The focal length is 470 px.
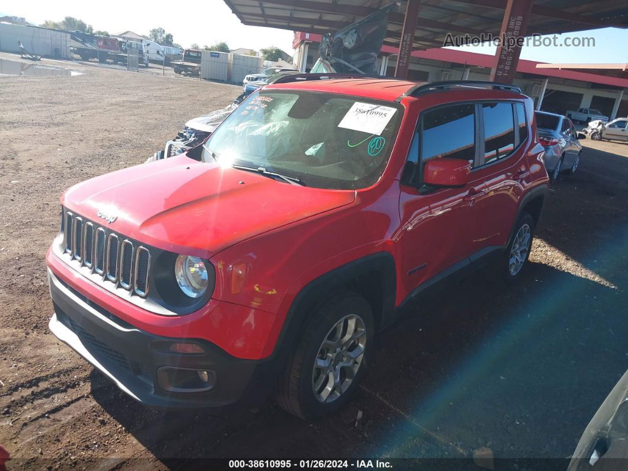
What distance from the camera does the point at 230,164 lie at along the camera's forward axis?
3434 millimetres

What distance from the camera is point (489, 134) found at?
4.17 m

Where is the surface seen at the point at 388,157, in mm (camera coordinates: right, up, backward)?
(496, 518, -3129)

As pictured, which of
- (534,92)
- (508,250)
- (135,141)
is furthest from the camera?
(534,92)

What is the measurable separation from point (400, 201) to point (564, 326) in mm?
2561

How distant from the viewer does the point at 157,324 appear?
2.29 m

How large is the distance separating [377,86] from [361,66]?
726 cm

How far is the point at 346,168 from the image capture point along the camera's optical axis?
10.4 ft

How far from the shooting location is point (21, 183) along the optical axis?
7.14m

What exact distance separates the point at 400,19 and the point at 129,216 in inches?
544

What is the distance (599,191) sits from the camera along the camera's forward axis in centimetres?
1164

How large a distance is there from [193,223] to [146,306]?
49 centimetres

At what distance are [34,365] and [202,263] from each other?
70.7 inches

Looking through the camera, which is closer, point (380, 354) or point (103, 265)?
point (103, 265)

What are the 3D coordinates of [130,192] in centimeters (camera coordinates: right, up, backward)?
(-112, 26, -285)

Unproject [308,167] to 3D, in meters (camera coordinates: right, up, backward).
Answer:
(-0.03, 0.47, -3.23)

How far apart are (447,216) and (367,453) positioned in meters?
1.79

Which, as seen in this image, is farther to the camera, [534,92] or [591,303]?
[534,92]

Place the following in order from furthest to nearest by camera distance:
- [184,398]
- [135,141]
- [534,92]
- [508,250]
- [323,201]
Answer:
[534,92], [135,141], [508,250], [323,201], [184,398]

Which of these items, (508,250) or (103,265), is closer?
(103,265)

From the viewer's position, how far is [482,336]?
13.9 feet

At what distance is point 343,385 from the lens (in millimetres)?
3035

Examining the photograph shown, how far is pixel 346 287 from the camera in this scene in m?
2.95
